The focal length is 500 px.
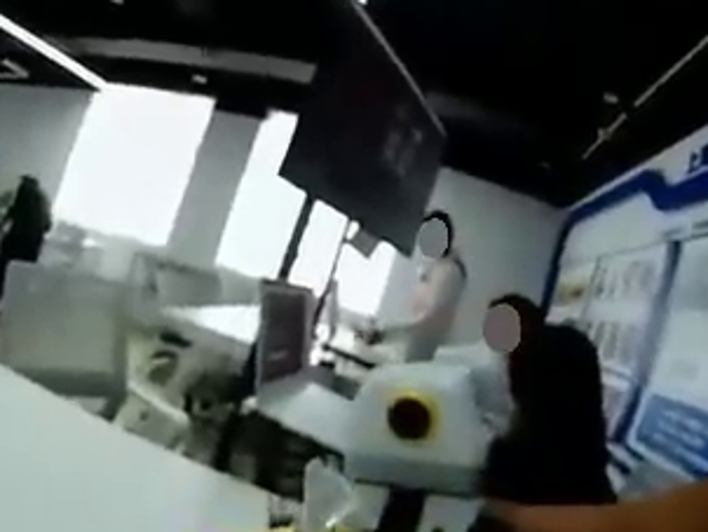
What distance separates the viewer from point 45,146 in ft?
15.691

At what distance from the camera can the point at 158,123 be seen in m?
4.942

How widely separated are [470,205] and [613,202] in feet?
5.066

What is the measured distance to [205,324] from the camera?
7.156ft

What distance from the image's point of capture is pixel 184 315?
89.74 inches

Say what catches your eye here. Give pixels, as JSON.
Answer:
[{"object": "windows", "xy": [134, 165]}]

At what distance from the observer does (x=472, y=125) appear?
421.7 centimetres

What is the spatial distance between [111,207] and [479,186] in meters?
3.801

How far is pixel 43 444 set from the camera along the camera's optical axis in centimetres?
62.8

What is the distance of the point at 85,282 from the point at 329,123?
1.027 metres

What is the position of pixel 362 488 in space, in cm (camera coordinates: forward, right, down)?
(23.8, 0.6, 11.4)

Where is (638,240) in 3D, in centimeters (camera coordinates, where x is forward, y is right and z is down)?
(271.7, 177.1, -18.4)

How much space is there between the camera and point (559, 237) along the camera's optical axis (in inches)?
181.01

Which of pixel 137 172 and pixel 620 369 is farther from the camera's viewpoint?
pixel 137 172

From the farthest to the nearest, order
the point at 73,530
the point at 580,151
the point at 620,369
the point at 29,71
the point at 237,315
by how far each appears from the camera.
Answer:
the point at 29,71 → the point at 580,151 → the point at 237,315 → the point at 620,369 → the point at 73,530

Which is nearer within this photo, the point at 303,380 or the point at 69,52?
the point at 303,380

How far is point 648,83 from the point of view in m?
2.667

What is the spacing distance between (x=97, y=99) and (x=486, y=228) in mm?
4489
